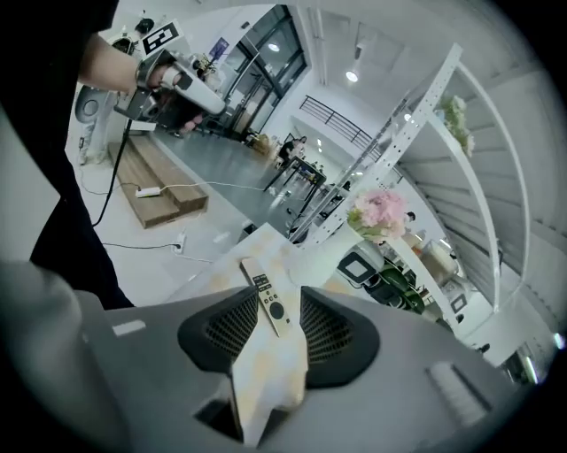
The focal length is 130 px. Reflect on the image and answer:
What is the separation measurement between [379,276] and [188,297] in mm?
987

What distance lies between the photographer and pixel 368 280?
0.760m

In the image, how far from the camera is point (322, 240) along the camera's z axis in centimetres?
49.6

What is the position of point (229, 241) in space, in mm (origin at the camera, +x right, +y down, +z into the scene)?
(-502, 200, 1294)

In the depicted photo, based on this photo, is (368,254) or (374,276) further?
(374,276)

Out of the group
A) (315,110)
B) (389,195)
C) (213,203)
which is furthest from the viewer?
(315,110)

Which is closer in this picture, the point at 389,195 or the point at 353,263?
the point at 389,195

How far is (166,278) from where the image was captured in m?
0.728

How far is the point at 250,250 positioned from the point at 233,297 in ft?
0.882

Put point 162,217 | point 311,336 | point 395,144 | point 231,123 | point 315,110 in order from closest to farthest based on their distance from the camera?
point 311,336
point 395,144
point 162,217
point 231,123
point 315,110

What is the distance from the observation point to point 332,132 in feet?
16.472

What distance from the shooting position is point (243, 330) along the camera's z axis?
0.083 m

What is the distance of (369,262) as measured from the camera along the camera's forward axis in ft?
2.148

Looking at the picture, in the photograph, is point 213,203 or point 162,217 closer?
point 162,217

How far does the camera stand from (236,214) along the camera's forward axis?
4.295 feet

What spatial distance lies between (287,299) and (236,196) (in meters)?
1.432

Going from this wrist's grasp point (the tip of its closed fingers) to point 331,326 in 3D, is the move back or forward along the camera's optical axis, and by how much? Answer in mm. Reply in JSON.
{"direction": "back", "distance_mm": 40}

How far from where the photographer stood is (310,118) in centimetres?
510.1

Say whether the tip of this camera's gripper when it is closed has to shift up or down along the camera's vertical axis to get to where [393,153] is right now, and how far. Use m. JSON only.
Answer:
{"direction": "up", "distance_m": 0.274}

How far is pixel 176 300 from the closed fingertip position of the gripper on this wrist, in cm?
17.4

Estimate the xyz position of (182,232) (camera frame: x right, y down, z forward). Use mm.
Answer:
(-878, 91, 1050)

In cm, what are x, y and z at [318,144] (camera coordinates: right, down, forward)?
(170.0, -341.9, 530.6)

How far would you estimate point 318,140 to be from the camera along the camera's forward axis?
17.281ft

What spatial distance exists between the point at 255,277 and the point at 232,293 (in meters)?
0.199

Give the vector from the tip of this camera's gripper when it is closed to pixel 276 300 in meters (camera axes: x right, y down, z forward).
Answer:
(0.001, 0.116, 0.158)

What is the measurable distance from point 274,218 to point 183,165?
4.324 ft

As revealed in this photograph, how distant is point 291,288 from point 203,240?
1.102 metres
